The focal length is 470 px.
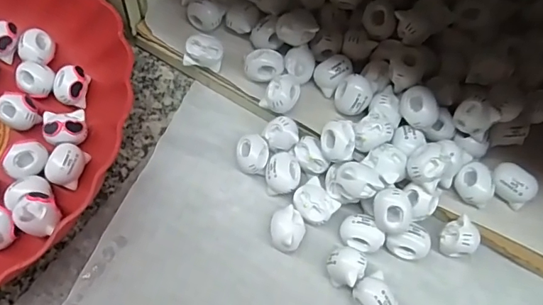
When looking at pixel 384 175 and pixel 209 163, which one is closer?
pixel 384 175

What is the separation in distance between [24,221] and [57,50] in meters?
0.142

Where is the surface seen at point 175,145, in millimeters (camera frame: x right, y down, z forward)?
(-63, -4, 309)

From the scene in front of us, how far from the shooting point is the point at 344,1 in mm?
319

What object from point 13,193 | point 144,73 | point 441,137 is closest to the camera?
point 13,193

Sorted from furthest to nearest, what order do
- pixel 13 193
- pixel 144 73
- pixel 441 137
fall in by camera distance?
1. pixel 144 73
2. pixel 441 137
3. pixel 13 193

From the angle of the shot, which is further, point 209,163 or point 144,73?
point 144,73

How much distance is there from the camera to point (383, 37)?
31.3 centimetres

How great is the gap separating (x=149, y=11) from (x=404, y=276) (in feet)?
0.780

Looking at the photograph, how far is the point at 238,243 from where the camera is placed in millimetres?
287

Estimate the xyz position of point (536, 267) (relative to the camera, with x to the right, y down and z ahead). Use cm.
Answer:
(15.7, 6.8, 28.7)

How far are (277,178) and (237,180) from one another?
0.095 ft

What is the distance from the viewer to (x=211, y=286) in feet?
0.897

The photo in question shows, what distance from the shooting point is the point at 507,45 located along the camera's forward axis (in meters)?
0.335

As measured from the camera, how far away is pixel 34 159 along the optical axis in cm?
28.2

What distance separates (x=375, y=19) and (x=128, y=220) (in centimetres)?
20.4

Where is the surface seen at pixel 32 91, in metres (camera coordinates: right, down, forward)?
(-0.158, -0.040, 0.307)

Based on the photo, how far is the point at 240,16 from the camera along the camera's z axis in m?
0.322

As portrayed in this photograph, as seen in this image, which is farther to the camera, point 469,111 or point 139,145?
point 139,145

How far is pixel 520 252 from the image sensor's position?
11.30 inches

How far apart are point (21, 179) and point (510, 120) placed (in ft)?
0.975

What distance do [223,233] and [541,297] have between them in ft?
0.636

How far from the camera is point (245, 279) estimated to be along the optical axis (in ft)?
0.909
